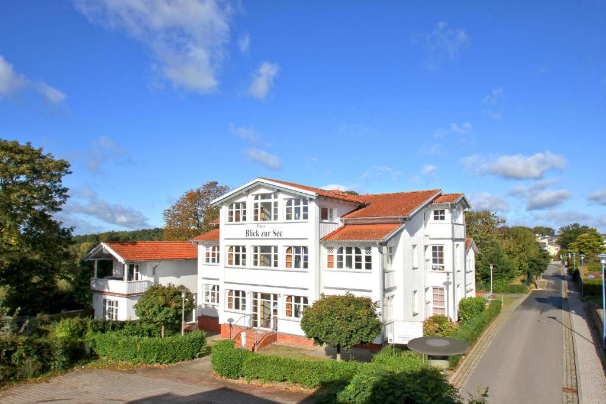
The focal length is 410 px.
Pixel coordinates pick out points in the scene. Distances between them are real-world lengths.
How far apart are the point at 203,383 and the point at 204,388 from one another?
0.72 meters

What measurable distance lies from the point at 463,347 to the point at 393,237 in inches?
324

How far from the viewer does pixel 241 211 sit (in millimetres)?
25734

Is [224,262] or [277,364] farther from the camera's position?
[224,262]

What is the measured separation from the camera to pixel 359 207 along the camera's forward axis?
85.0 ft

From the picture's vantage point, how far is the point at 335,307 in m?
17.2

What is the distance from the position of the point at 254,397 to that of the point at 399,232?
11243 millimetres

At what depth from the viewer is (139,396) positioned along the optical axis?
1534 centimetres

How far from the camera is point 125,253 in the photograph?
86.8 feet

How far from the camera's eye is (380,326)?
17.1m

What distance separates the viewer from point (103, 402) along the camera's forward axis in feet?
48.3

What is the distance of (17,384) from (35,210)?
1206 cm

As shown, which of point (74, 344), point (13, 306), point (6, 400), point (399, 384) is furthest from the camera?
point (13, 306)

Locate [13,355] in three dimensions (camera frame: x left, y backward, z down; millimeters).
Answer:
(12067, -17172, 6398)

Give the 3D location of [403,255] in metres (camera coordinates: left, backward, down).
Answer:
(-5.51, -22.48, 2.94)

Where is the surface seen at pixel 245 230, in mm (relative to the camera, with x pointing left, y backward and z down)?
(3505, -25250, 1780)

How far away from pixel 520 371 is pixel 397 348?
5375 millimetres

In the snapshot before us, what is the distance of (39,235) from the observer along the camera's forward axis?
26.4 m

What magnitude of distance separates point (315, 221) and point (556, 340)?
16.0m

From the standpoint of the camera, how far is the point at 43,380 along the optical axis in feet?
57.0

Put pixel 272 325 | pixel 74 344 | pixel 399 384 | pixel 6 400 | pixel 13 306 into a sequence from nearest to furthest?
pixel 399 384, pixel 6 400, pixel 74 344, pixel 272 325, pixel 13 306

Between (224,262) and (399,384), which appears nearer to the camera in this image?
(399,384)

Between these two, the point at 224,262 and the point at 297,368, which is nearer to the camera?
the point at 297,368
